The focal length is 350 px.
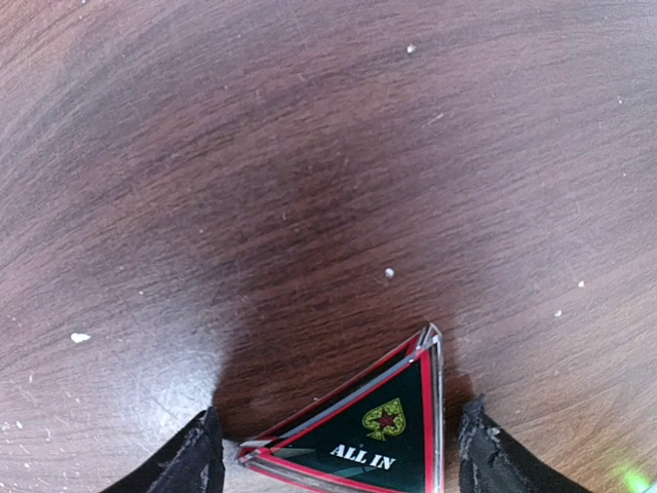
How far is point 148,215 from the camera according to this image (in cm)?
8.6

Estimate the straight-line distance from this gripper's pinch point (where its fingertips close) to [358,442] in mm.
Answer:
7

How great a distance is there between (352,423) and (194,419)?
0.044 m

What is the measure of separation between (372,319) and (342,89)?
0.195 ft

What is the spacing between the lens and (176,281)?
0.289 ft

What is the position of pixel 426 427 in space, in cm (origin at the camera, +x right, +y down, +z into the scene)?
(2.6, 5.2, 8.7)

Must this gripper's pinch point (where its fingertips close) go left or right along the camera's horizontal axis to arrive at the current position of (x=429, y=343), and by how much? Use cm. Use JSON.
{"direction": "right", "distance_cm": 2.3}

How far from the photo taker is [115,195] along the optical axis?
0.281 ft

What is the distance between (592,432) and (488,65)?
5.28 inches

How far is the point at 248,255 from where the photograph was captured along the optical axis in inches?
3.44

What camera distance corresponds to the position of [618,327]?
0.089 metres

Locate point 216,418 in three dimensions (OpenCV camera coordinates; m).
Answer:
(-0.034, 0.051, 0.089)

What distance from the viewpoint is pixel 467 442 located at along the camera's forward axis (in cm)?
8.3

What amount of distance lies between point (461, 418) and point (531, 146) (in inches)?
3.18

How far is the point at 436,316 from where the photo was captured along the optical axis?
8.9cm

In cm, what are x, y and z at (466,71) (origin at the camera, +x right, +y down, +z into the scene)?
(3.6, -4.7, 8.1)

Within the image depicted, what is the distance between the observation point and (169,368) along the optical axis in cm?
9.1

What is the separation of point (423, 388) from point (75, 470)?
14.7 centimetres

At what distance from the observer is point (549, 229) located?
0.086 m

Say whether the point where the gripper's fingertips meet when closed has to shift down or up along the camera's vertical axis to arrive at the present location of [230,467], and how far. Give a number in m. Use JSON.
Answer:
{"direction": "down", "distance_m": 0.019}

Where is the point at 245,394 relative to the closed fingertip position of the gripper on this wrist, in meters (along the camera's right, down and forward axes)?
(-0.027, -0.011, -0.001)

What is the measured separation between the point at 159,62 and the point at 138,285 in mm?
64
